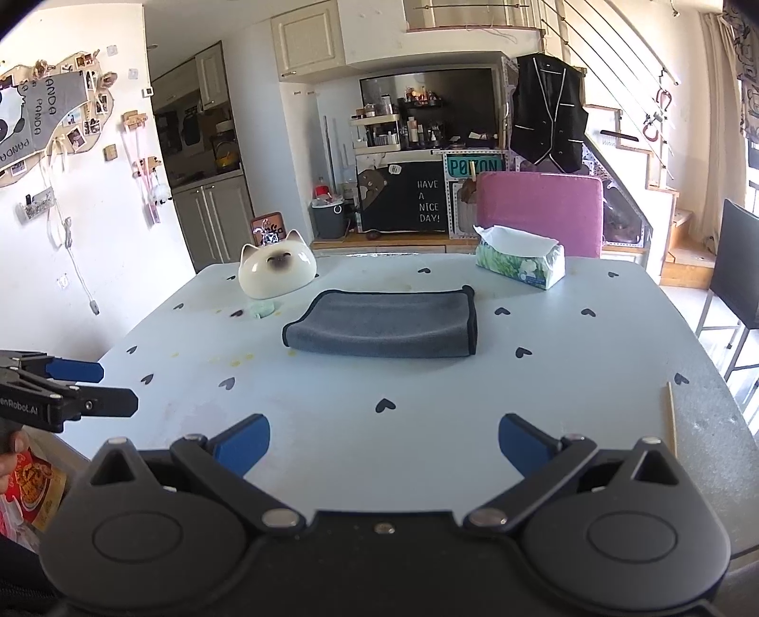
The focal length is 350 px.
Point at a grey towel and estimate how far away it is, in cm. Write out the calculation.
Position in the image: (370, 318)
Edges: (285, 326), (476, 320)
Size in pixels = √((476 - 285)² + (326 - 320)²) = 191 px
True size ≈ 29.1 cm
Distance = focal length × true size / size in pixels = 350 × 29.1 / 191 = 53.3 cm
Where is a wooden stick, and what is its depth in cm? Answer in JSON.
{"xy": [670, 397], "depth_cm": 34.5}
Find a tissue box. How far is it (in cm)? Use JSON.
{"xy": [515, 253], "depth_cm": 61.3}
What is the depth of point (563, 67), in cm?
137.1
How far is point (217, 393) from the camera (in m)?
0.48
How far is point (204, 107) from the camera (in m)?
2.01
